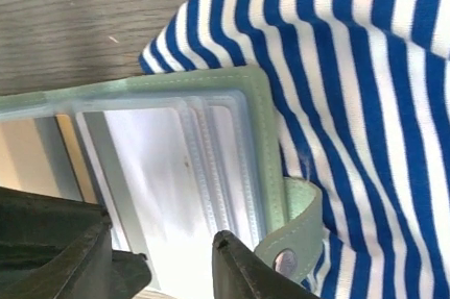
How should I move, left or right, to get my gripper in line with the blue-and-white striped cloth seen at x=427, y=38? Right.
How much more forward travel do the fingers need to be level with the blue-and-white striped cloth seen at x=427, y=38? 1.7 cm.
